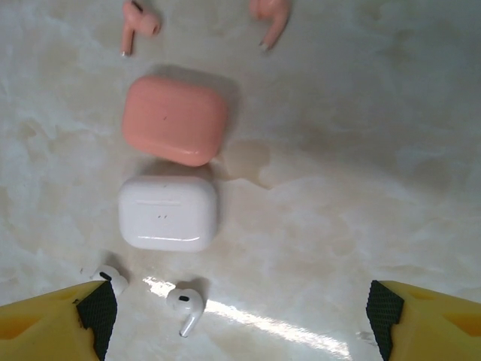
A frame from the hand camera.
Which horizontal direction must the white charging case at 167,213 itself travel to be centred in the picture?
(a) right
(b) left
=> a
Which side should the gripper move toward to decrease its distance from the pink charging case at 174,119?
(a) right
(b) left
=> b
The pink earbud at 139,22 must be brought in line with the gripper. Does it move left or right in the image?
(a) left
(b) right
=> b
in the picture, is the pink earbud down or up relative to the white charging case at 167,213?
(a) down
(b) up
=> b
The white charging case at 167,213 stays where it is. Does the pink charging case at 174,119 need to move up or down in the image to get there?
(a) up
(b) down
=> b
